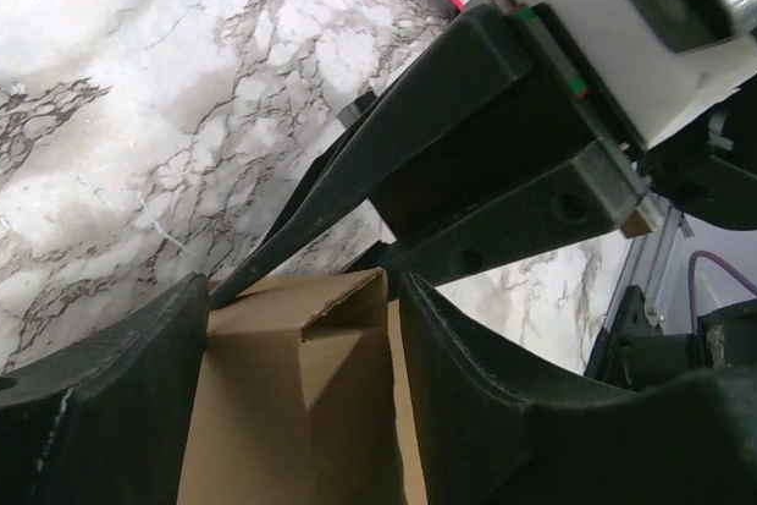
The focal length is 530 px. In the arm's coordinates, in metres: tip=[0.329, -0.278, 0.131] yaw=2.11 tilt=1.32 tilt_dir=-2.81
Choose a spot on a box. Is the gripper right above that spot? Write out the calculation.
Box: pixel (292, 444)
Spot straight below the gripper: (148, 335)
Gap right in the image ≈ -0.008 m, after correcting for the viewing angle (in raw pixels, the point is right of the landing spot)
Gap up in the image ≈ -0.042 m
Image right, in the arm's axes = (cos(yaw), sin(yaw)) = (cos(2.11), sin(2.11)) = (-0.513, 0.858)
Image up, in the arm's axes = (-sin(yaw), cos(yaw)) = (-0.858, -0.513)
Move = gap right * image right + gap up * image up = -0.008 * (-0.513, 0.858) + (-0.042) * (-0.858, -0.513) = (0.040, 0.015) m
Goal = tip + move = (0.329, -0.278) + (0.040, 0.015) = (0.369, -0.263) m
Distance to move = sqrt(0.040^2 + 0.015^2) = 0.043 m
Lined up (within 0.02 m)? 0.043 >= 0.02, so no
